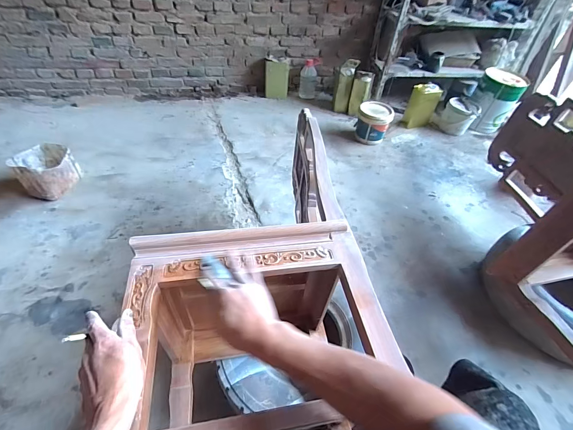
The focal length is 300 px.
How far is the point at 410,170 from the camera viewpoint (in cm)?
166.6

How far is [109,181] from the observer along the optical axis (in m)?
1.466

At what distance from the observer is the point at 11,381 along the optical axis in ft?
2.950

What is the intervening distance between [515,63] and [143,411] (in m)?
2.576

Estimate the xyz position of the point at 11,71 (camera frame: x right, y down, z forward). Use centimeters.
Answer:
(-165.5, -86.1, 177.5)

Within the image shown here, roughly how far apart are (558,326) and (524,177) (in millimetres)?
687

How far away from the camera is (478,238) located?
131.2 centimetres

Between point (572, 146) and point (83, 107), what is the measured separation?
2511 mm

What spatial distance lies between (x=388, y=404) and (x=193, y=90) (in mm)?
2187

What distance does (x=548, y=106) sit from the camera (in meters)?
1.173

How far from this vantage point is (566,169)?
42.40 inches

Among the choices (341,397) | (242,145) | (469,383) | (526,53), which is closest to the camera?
(341,397)

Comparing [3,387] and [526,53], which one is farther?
[526,53]

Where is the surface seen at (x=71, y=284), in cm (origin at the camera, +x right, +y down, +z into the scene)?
(-80.4, 26.0, 110.1)

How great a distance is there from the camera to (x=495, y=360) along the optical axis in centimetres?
96.4

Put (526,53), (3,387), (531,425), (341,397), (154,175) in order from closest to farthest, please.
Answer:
1. (341,397)
2. (531,425)
3. (3,387)
4. (154,175)
5. (526,53)

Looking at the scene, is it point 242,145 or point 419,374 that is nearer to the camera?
point 419,374

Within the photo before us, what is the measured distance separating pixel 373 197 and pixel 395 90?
40.20 inches

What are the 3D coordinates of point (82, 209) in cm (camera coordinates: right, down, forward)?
(-93.4, -2.6, 135.1)

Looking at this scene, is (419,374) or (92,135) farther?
(92,135)

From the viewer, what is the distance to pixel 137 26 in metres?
1.745

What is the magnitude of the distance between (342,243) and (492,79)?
187.6 centimetres

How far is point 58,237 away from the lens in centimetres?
123.0
